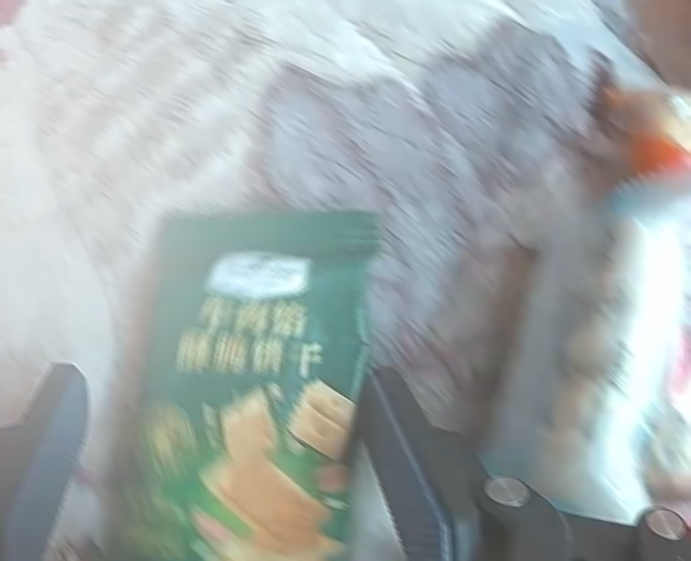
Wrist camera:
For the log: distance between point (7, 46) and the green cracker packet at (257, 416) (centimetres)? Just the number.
16.0
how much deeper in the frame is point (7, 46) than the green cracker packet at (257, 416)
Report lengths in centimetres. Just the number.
5.1
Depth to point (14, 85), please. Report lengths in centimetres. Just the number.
16.0
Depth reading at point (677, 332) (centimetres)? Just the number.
10.5
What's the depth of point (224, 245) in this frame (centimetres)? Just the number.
13.5
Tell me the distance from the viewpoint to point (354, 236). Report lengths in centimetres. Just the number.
13.4
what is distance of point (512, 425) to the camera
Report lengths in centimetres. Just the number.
11.8
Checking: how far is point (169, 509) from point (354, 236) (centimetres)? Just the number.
7.4
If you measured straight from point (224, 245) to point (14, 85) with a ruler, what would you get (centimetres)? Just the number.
10.1
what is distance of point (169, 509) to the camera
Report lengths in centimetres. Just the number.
11.5
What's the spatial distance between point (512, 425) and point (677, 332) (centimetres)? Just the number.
4.0
